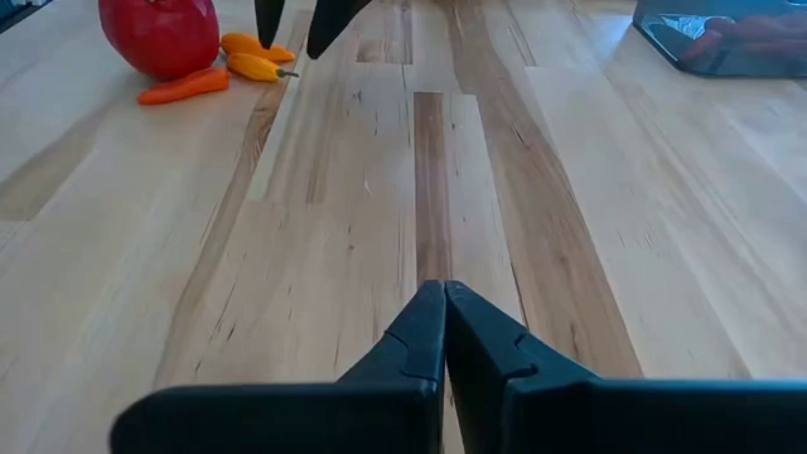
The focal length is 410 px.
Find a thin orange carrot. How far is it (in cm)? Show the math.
Pixel: (206, 81)
Edges: (139, 96), (229, 76)
Span in the image = sqrt((229 - 139)^2 + (96 - 76)^2) = 92 px
Actual span ≈ 5.5 cm
Distance from the camera = focal length * actual span / span in the image = 410 * 5.5 / 92 = 24.5 cm
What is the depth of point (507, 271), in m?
0.187
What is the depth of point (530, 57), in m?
0.335
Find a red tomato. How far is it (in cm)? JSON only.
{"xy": [160, 32], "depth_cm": 24.0}
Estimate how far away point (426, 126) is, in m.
0.260
